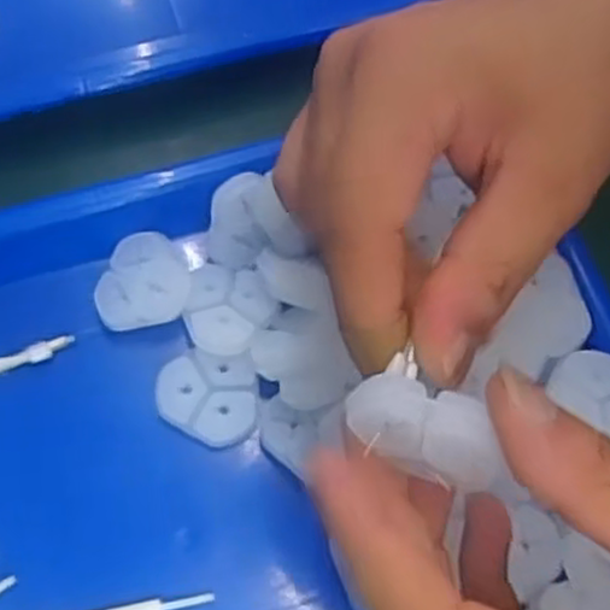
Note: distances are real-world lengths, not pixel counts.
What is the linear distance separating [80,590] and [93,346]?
8.2cm

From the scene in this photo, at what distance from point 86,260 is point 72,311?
2.0cm

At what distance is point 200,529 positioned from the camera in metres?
0.302

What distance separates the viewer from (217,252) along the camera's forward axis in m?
0.320

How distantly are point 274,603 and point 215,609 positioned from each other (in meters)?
0.020

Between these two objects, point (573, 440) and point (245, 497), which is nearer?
point (573, 440)

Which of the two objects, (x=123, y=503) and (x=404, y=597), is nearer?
(x=404, y=597)

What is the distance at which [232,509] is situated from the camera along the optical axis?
30.6 cm

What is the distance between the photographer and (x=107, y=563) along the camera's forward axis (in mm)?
294

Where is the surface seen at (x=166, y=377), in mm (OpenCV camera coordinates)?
(-50, 26, 311)

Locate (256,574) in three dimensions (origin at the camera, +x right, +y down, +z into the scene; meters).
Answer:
(-0.018, 0.090, 0.301)

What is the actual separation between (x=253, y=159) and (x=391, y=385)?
0.140 metres

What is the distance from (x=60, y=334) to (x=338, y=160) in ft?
0.485

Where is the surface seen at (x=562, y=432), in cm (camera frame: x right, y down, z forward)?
(5.4, 2.6, 19.4)

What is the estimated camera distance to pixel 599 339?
0.306m

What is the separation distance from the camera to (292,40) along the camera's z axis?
0.338 meters

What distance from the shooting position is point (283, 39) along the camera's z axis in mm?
337

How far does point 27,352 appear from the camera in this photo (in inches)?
12.10

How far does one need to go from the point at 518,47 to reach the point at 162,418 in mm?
173

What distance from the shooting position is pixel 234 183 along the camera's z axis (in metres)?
0.310
